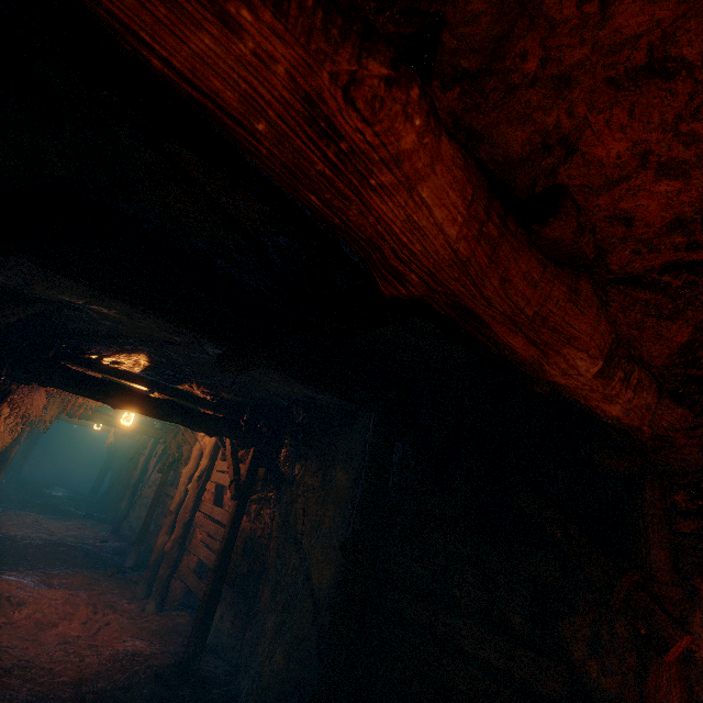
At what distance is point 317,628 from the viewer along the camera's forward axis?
466 centimetres

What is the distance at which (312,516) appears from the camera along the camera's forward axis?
18.6 feet

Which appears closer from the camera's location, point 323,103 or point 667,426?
point 323,103

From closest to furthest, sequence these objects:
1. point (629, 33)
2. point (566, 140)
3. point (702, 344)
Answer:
1. point (629, 33)
2. point (566, 140)
3. point (702, 344)

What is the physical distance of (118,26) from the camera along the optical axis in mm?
577

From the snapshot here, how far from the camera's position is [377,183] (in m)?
0.77

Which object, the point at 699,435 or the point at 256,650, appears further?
the point at 256,650

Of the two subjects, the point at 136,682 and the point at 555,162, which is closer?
the point at 555,162

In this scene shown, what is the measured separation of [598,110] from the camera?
1285mm

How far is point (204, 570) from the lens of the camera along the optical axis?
8305 mm

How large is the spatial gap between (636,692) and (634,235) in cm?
306

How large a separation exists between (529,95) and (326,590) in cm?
557

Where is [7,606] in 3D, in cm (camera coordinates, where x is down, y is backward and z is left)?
(468, -644, 631)

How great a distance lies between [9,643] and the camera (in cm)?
559

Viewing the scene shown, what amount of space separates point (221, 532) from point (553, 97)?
8.27m

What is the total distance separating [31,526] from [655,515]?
56.3 feet

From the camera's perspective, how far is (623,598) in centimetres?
208

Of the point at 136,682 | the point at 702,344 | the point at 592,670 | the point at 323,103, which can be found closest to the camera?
the point at 323,103

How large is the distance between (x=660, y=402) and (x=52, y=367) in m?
6.64

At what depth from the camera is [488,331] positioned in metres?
1.15

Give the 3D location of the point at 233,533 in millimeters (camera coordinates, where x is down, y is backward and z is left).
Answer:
(3346, -6469, 2173)

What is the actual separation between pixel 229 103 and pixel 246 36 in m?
0.11

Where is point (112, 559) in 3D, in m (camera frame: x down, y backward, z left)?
(6.32, -10.67, 7.25)
